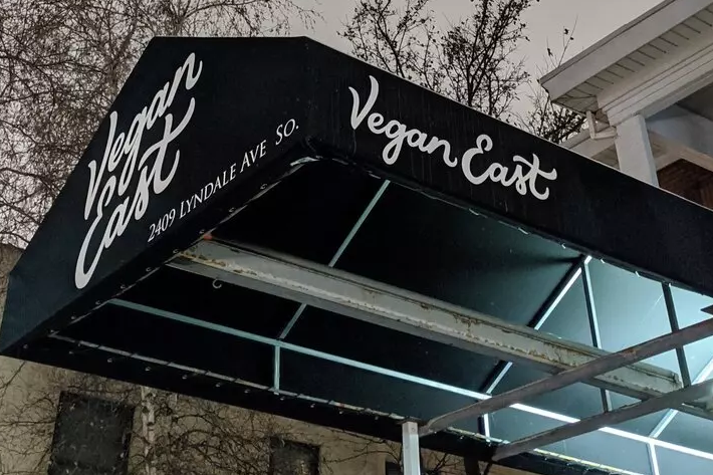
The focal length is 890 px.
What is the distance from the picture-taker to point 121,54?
953 cm

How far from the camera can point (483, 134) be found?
3.26m

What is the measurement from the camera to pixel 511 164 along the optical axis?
10.7ft

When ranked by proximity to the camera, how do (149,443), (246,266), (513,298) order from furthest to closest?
(149,443) → (513,298) → (246,266)

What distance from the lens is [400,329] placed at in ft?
12.8

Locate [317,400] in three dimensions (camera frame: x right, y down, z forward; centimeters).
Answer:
(-20, 85, 463)

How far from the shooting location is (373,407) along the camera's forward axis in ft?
16.0

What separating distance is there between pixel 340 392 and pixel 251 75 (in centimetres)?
224

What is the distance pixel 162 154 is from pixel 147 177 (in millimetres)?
111

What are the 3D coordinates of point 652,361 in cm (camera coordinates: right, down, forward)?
(166, 69, 509)

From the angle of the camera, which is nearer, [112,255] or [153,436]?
[112,255]

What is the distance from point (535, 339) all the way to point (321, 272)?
3.78 feet

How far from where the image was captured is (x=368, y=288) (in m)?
3.81

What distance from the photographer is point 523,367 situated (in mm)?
5052

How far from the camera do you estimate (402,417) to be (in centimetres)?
493

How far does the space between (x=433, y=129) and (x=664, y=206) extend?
3.87 ft

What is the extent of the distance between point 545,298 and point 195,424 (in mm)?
7544

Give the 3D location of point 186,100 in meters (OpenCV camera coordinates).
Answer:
(-0.65, -0.52, 3.36)

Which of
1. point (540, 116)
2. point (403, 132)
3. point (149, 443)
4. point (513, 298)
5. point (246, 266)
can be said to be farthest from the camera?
point (540, 116)

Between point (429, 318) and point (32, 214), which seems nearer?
point (429, 318)

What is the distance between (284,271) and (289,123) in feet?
3.31

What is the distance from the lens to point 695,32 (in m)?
8.66

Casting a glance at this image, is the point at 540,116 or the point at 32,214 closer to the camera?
the point at 32,214
